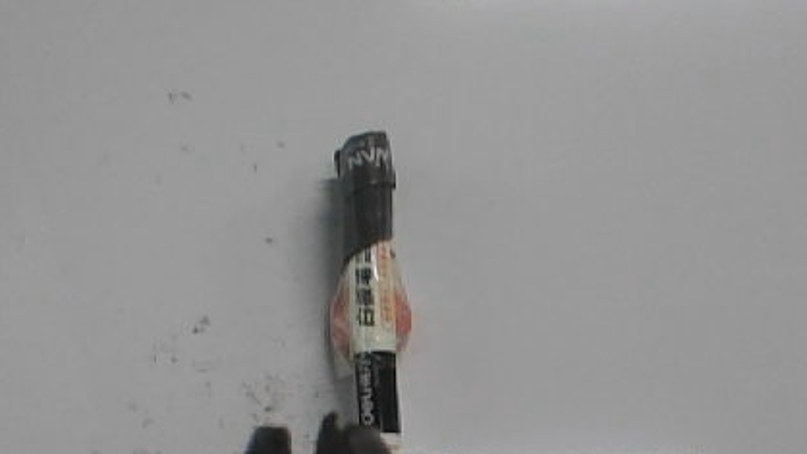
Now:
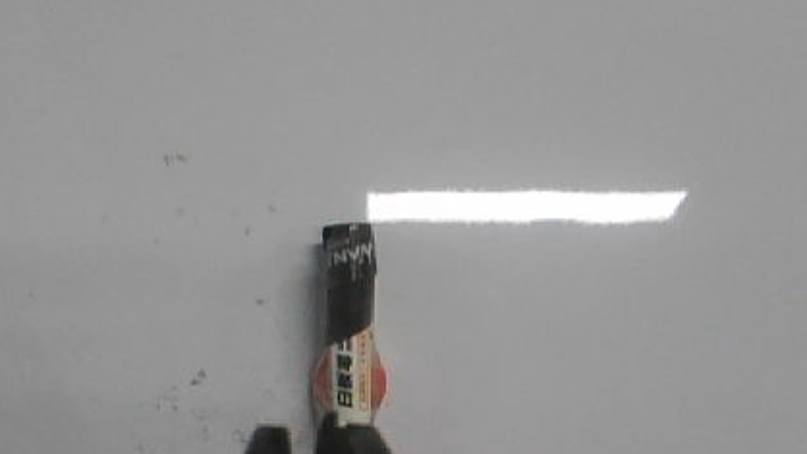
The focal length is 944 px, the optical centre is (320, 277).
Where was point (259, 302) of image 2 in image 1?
[268, 240]
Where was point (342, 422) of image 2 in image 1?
[362, 350]
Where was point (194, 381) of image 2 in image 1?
[195, 329]
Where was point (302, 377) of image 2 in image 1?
[317, 321]
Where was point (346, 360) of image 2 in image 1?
[366, 273]
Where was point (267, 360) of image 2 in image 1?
[278, 303]
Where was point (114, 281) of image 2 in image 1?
[111, 223]
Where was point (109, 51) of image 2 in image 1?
[114, 0]
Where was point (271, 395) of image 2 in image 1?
[282, 343]
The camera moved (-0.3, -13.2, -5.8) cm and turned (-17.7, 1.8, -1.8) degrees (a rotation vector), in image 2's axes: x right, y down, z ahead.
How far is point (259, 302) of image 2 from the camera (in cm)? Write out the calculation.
In image 1: (268, 240)
Lens distortion: small
Without the rotation = (268, 240) rotated by (17.7, -1.8, 1.8) degrees = (240, -68)
Parallax in y = -68 - 302 = -370 px
Pixels from centre = -68 - 277 = -345 px
Depth = (focal length * move down - pixels from centre * move ahead) / parallax = (944 * (-13.2) - (-345) * (-5.8)) / (-370) = (-12460.8 - 2001) / (-370) = -14461.8 / (-370) = 39.1 cm
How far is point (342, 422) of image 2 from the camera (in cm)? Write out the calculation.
In image 1: (362, 350)
Lens distortion: small
Without the rotation = (362, 350) rotated by (17.7, -1.8, 1.8) degrees = (335, 55)
Parallax in y = 55 - 422 = -367 px
Pixels from centre = 55 - 277 = -222 px
Depth = (focal length * move down - pixels from centre * move ahead) / parallax = (944 * (-13.2) - (-222) * (-5.8)) / (-367) = (-12460.8 - 1287.6) / (-367) = -13748.4 / (-367) = 37.5 cm
